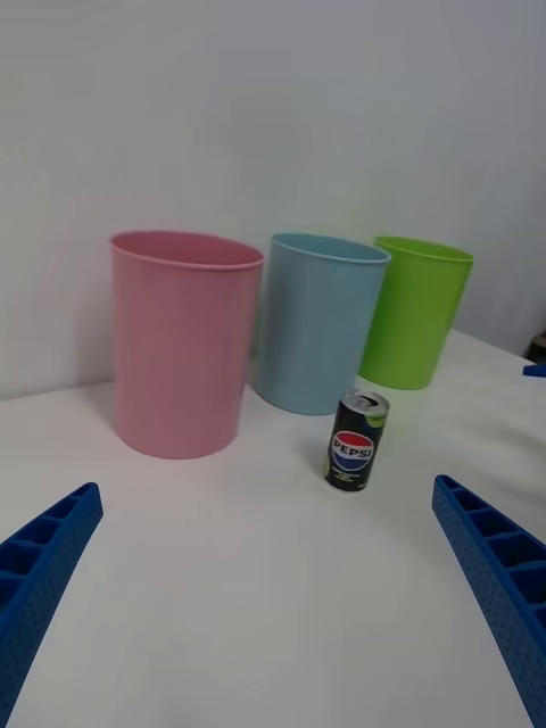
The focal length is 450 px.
Operator: I'm curious how wide the light blue bin at (315, 321) is. Use centimeters.
Robot: 14.4
Operator: Which is nearest the camera out of the small dark aluminum can at (356, 440) and the lime green bin at (411, 309)?
Robot: small dark aluminum can
Operator: Can you estimate how far the lime green bin at (411, 309) is from the pink bin at (182, 341)? Use centimeters.
Robot: 38.4
Operator: Ignore everything else; how wide is the pink bin at (182, 341)? Use centimeters.
Robot: 13.5
Operator: Longest visible extent of the light blue bin at (315, 321)? Use centimeters.
Robot: 26.5
Operator: What's the real length of the pink bin at (182, 341), longest dimension? Use centimeters.
Robot: 26.1
